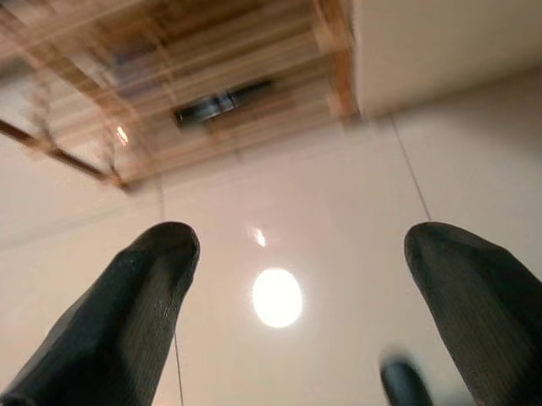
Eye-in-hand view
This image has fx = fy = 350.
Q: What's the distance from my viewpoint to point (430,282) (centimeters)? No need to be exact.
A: 9 cm
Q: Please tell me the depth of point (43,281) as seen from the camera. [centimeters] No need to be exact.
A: 92 cm
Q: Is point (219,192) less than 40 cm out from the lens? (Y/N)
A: N
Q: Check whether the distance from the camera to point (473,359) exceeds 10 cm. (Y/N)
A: N
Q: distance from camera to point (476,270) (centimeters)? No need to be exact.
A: 7 cm
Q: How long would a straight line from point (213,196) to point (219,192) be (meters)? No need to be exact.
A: 0.02 m
